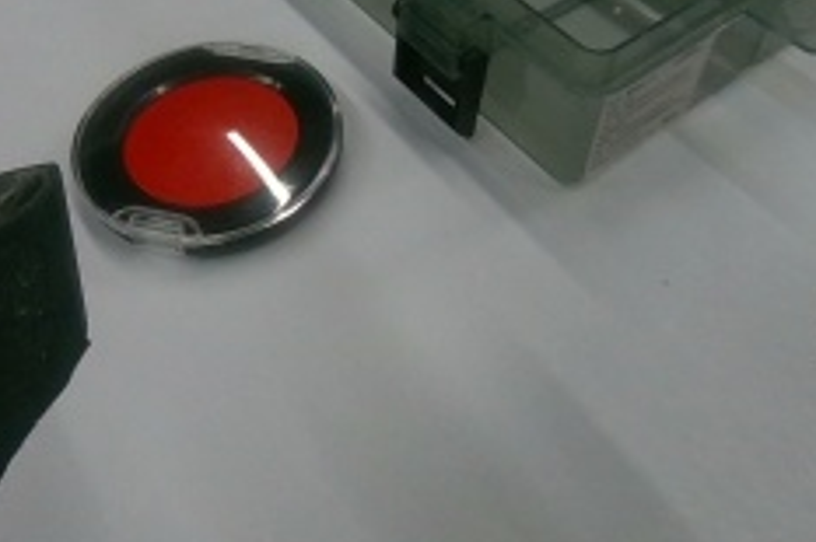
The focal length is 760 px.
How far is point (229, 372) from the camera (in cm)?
14.8
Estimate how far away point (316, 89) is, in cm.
18.4
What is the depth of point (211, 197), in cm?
16.6
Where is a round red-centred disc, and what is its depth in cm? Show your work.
Location: (215, 134)
Edges: (132, 181), (288, 103)
Apparent span = sqrt((288 - 132)^2 + (181 - 103)^2) = 174 px
Actual span: about 4.0 cm
Distance from the camera = focal length * actual span / apparent span = 760 * 4.0 / 174 = 17.5 cm
